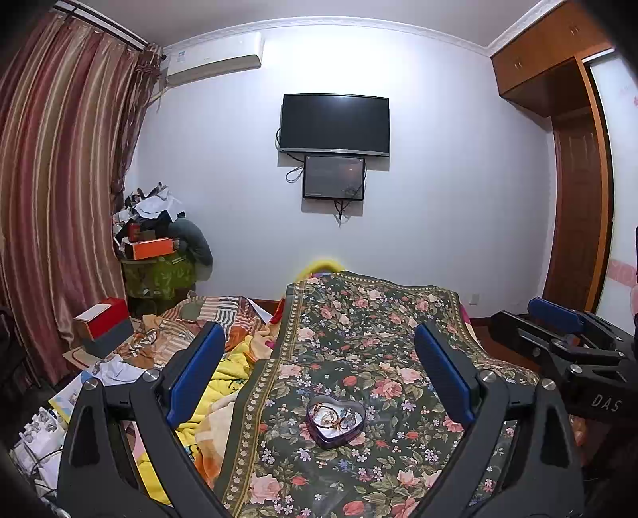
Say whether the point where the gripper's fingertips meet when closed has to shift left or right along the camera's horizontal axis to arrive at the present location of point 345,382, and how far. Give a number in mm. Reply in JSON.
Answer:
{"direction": "right", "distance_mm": 50}

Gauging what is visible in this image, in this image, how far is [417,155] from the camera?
59.04 inches

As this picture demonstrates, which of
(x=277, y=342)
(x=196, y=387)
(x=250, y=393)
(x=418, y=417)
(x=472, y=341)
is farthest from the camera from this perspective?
(x=472, y=341)

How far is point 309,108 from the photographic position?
141.3 centimetres

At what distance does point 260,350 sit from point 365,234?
3.845 feet

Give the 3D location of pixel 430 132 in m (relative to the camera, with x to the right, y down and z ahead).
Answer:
(0.779, -0.881, 1.455)

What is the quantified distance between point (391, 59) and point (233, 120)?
1269 millimetres

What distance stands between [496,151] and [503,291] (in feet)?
3.84

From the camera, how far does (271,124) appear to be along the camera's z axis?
1507 millimetres

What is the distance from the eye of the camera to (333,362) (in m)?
0.51

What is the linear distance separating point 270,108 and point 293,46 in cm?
60.2

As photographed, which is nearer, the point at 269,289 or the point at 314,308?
the point at 314,308

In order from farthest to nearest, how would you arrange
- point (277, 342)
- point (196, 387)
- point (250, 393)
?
point (277, 342) → point (250, 393) → point (196, 387)

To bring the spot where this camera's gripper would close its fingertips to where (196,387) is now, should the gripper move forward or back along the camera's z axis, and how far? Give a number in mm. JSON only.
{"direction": "back", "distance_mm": 47}

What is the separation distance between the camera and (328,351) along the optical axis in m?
0.67

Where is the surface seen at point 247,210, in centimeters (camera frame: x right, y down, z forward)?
(-50.7, -31.9, 164.3)

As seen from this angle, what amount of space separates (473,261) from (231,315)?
1.71 m

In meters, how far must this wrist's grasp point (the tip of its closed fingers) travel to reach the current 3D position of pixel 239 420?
0.36

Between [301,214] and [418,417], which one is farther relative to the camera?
[301,214]

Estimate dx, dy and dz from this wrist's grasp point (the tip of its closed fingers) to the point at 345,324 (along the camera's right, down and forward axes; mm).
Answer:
(83, 196, 676)

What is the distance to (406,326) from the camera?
80.4 cm

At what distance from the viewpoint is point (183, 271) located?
152.4cm

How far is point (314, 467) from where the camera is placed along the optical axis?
9.92 inches

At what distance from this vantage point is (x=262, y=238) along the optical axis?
5.522 ft

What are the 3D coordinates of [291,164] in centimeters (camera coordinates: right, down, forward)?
(-19.7, -62.2, 156.5)

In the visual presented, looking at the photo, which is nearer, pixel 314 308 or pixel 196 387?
pixel 196 387

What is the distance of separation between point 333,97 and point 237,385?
1657mm
